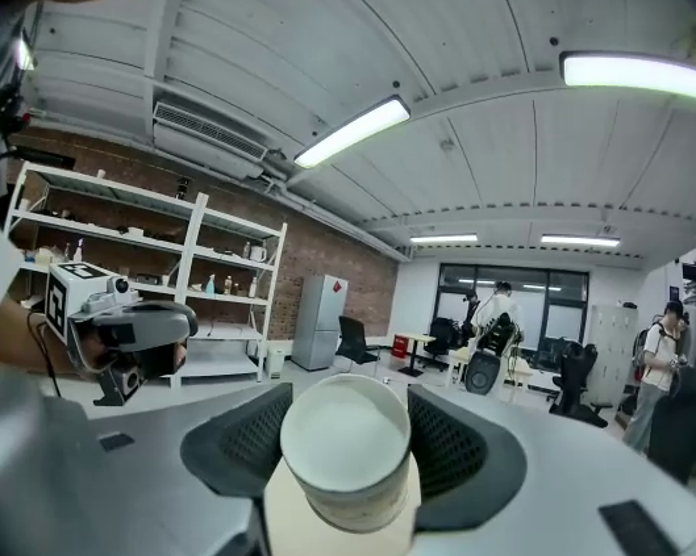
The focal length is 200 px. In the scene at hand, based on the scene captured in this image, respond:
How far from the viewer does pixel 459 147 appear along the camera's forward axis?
65.42 inches

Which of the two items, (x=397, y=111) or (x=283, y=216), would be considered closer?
(x=397, y=111)

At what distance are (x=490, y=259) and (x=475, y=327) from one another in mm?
3161

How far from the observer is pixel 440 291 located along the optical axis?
15.926 ft

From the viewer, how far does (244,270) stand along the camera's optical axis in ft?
8.555

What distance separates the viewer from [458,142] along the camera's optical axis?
5.250ft

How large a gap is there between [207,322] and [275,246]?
138.8cm

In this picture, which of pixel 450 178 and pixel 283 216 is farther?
pixel 283 216

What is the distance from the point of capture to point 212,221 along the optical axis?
2.085m

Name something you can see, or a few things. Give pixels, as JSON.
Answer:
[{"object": "cup", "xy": [344, 448]}]

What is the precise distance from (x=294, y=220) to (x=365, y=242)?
1613 mm

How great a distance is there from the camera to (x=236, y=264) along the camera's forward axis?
8.053 feet

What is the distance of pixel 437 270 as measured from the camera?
15.935ft

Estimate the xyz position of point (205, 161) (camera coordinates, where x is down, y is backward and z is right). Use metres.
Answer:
(-1.418, -1.894, -1.692)

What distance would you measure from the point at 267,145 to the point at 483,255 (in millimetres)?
4748

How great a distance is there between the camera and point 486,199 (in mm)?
2363

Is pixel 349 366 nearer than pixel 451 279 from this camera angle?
Yes

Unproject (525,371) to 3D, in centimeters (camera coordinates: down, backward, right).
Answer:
(103.6, -166.0, 201.1)
